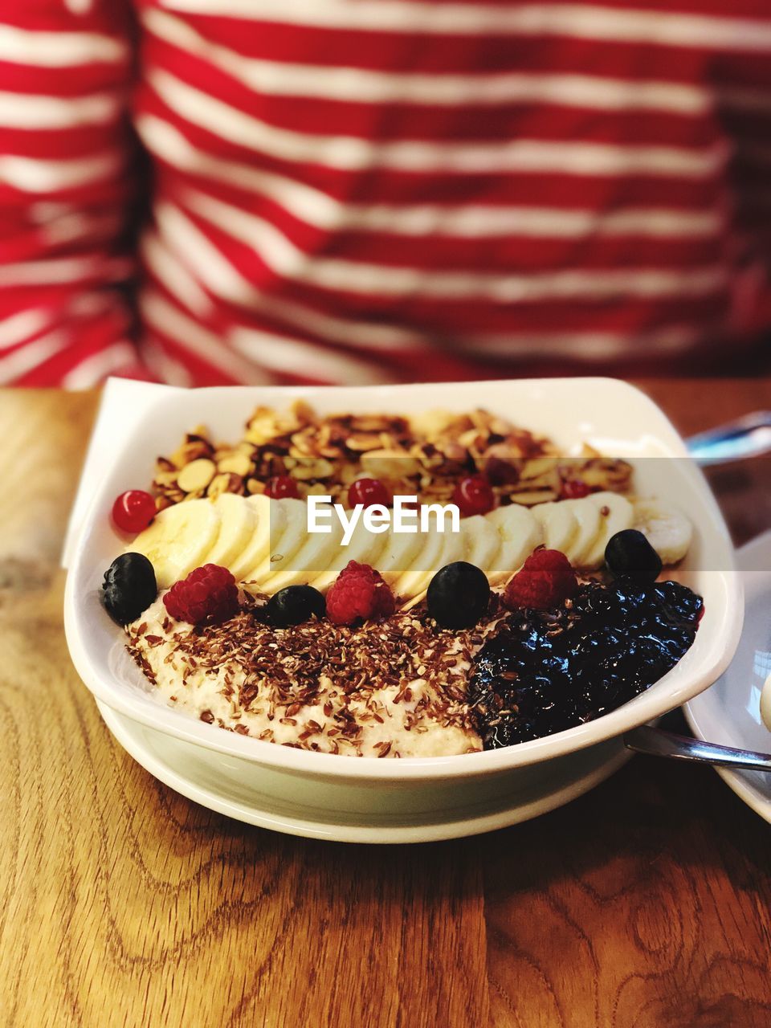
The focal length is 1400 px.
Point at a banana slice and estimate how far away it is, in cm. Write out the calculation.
Position in the image: (259, 540)
Endpoints: (249, 590), (271, 499)
Size in the image = sqrt((271 - 249)**2 + (590 - 499)**2) = 94 px
Physical size ~ 2.5 cm
Distance = focal length * physical size / size in the image = 1400 * 2.5 / 94 = 37.2 cm
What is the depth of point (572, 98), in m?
0.50
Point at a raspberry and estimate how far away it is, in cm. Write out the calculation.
Position in the image: (204, 597)
Endpoints: (165, 605), (237, 588)
Size in the image = sqrt((237 - 165)**2 + (605 - 588)**2) = 74 px
Physical size ~ 1.9 cm
Distance = focal length * physical size / size in the image = 1400 * 1.9 / 74 = 35.9 cm
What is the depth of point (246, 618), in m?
0.36
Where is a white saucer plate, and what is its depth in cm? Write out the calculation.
Position in the image: (356, 803)
Endpoints: (121, 745), (610, 774)
Size in the image = sqrt((610 - 121)**2 + (774 - 745)**2) = 490 px
Physical size ~ 11.7 cm
Distance = focal length * physical size / size in the image = 1400 * 11.7 / 490 = 33.4 cm
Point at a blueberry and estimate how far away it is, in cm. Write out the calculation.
Position in the image: (458, 595)
Endpoints: (444, 627), (472, 564)
Size in the image = sqrt((472 - 444)**2 + (627 - 564)**2) = 69 px
Physical size ~ 1.8 cm
Distance = focal length * physical size / size in the image = 1400 * 1.8 / 69 = 36.5 cm
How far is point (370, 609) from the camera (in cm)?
36.2
